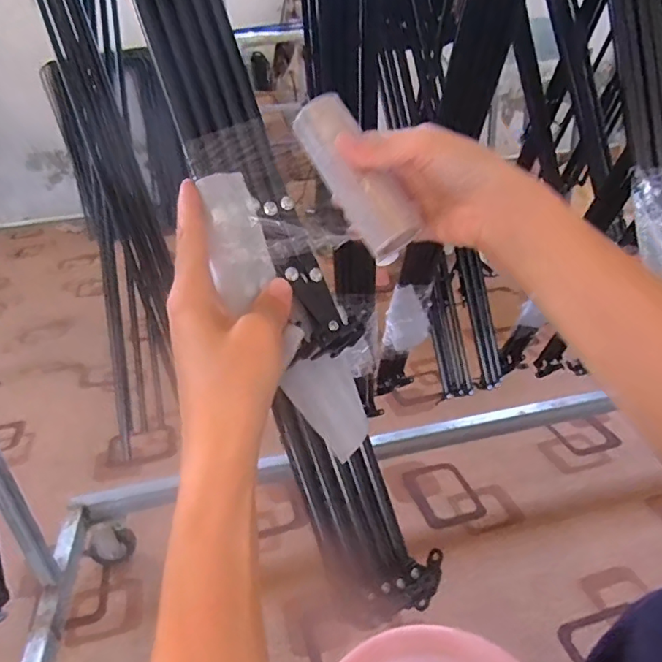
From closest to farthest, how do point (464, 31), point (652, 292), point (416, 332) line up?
point (652, 292) → point (464, 31) → point (416, 332)

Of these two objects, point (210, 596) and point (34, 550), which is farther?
point (34, 550)

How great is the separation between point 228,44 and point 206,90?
0.03 m

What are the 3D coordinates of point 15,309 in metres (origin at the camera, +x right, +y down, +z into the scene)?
(-1.300, -0.089, 2.172)

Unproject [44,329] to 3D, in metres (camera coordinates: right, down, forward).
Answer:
(-1.193, -0.005, 2.192)

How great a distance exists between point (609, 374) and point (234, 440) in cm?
20.7

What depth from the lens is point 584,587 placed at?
1.00m

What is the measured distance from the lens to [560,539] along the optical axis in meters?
1.08

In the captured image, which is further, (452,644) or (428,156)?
(452,644)

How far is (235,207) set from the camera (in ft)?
0.95

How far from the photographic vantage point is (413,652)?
815mm

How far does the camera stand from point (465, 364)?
0.85 meters

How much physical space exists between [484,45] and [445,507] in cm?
100.9

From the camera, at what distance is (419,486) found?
4.145 ft

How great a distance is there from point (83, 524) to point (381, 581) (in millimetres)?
907

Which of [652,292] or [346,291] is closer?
[652,292]

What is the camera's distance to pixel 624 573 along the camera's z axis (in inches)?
40.83

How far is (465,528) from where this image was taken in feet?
3.66

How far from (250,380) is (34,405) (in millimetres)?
1617

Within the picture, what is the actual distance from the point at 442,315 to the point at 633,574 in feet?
2.24

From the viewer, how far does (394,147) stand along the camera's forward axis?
306mm

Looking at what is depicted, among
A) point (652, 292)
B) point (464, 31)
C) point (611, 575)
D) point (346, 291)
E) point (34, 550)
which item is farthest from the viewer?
point (611, 575)

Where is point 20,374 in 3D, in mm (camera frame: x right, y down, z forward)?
(-1054, 148, 1791)
